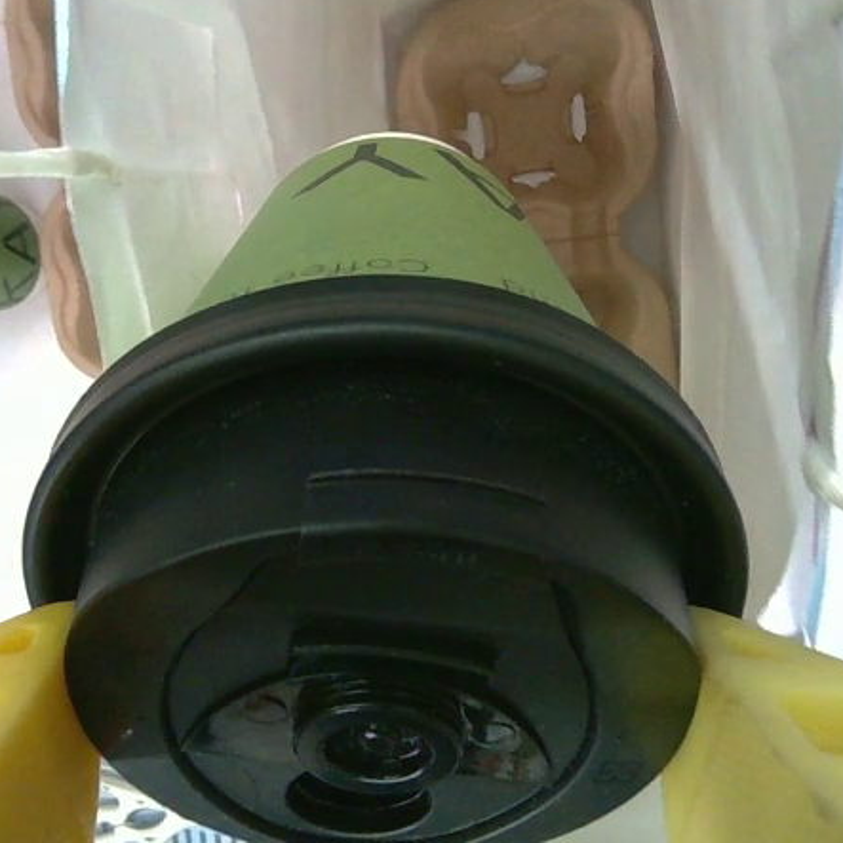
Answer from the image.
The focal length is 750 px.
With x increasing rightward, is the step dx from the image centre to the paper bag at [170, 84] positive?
no

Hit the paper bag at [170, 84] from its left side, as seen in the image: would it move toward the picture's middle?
yes

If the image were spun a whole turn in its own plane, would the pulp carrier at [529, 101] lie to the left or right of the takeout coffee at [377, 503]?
right

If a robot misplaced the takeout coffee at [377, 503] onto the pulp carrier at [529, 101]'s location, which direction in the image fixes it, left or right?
left

